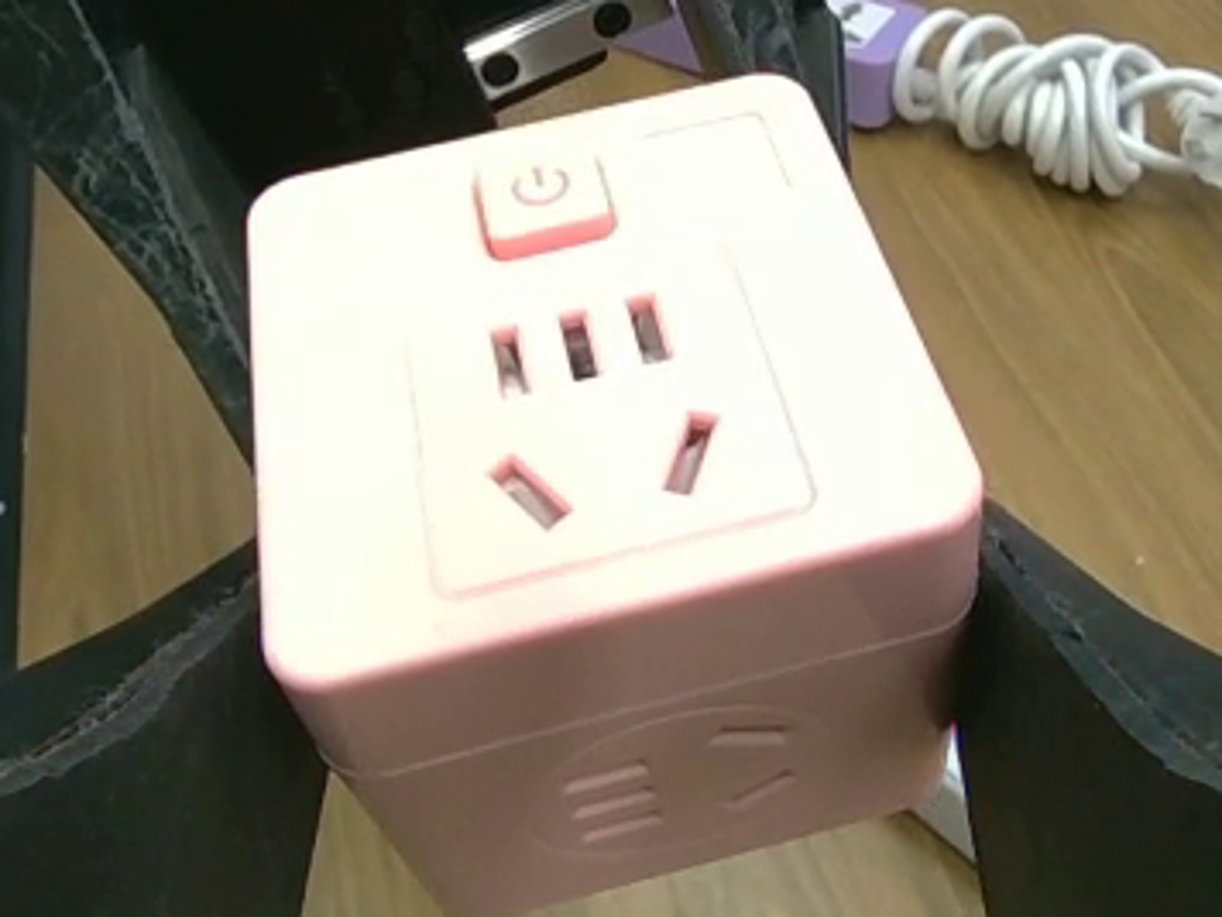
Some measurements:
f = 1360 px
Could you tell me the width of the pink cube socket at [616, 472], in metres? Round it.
0.06 m

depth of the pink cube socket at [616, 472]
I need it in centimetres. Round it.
12 cm

